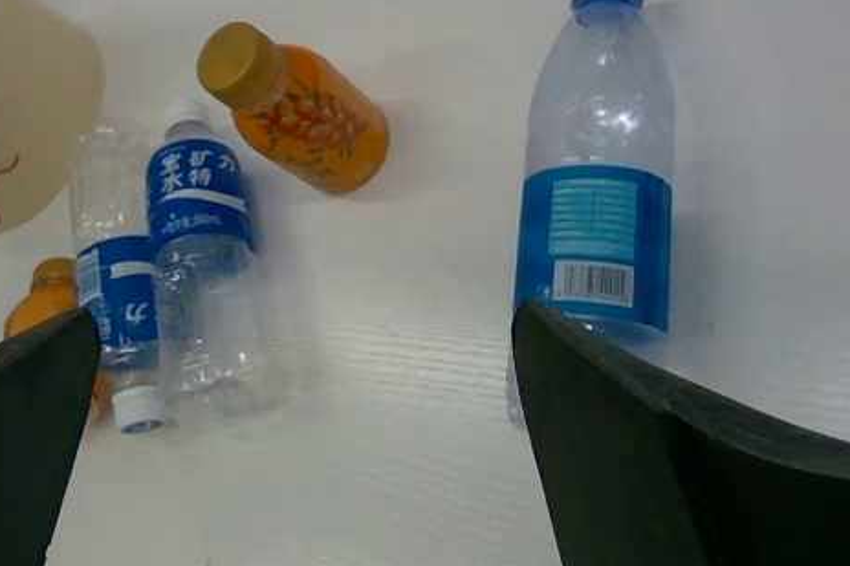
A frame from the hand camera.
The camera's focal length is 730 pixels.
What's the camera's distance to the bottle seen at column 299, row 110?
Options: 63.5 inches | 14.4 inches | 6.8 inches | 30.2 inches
14.4 inches
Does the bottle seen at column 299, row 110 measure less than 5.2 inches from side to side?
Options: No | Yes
Yes
